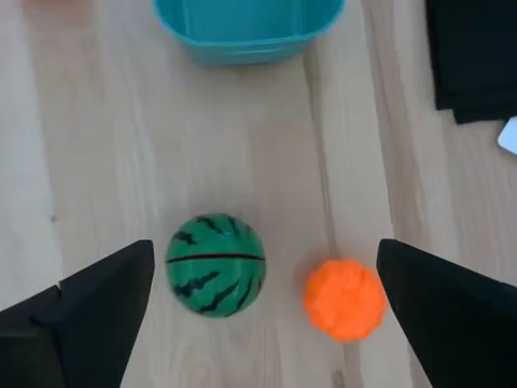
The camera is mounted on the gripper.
Suppose you drive the end effector forward by 33 millimeters. Would you still come up short of the watermelon ball at (217, 265)? yes
Suppose you drive the end effector forward by 120 millimeters. Would you still come up short of the orange ball at (345, 299)? no
